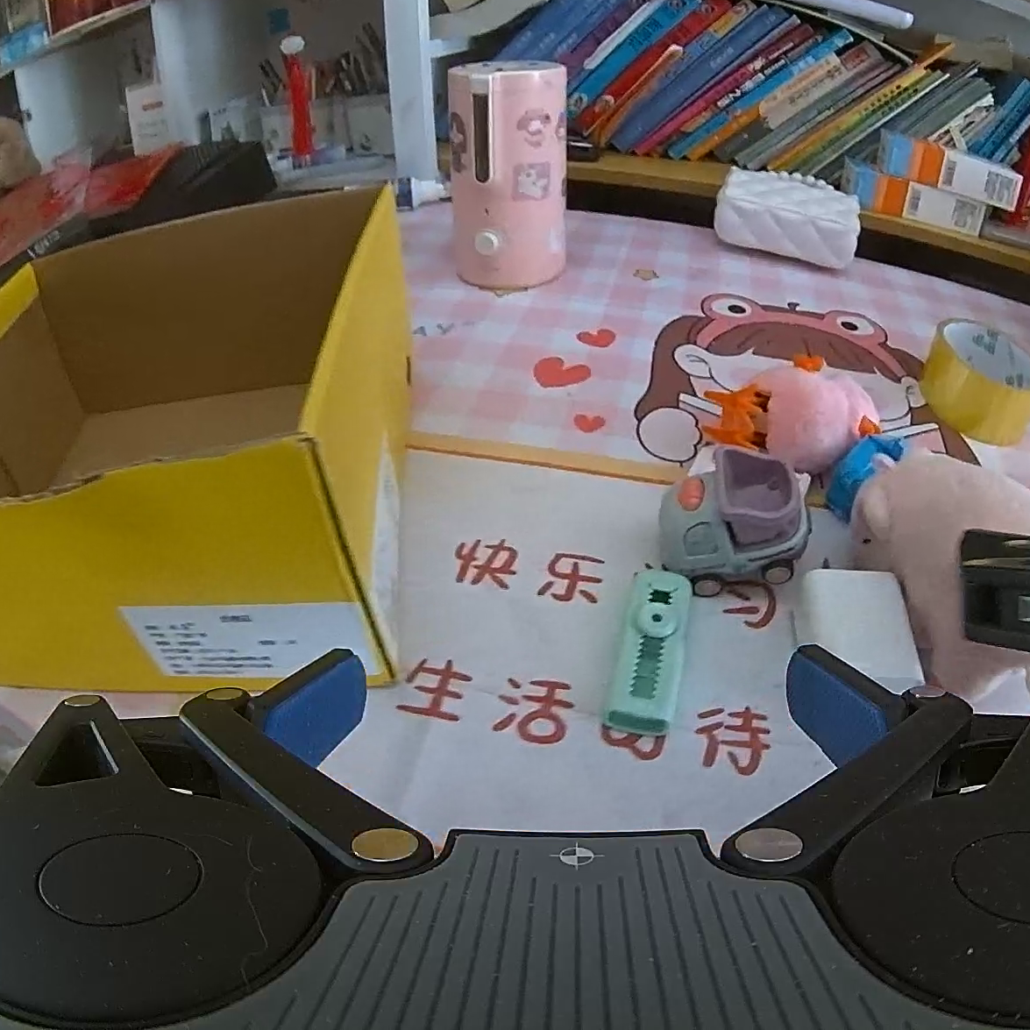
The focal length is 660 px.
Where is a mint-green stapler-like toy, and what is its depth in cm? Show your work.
Position in the image: (648, 649)
Endpoints: (617, 646), (685, 659)
Apparent size = √((685 - 617)² + (659 - 646)²) = 69 px
Actual size ≈ 2.4 cm
Depth = focal length · actual size / apparent size = 660 · 2.4 / 69 = 23.0 cm
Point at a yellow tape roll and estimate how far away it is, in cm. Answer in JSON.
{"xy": [985, 382], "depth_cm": 32.6}
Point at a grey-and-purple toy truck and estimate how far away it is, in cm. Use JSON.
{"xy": [740, 527], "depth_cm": 23.7}
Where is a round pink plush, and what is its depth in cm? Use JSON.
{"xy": [814, 417], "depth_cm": 28.2}
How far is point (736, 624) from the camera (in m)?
0.25
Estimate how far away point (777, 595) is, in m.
0.26
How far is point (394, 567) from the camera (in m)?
0.25
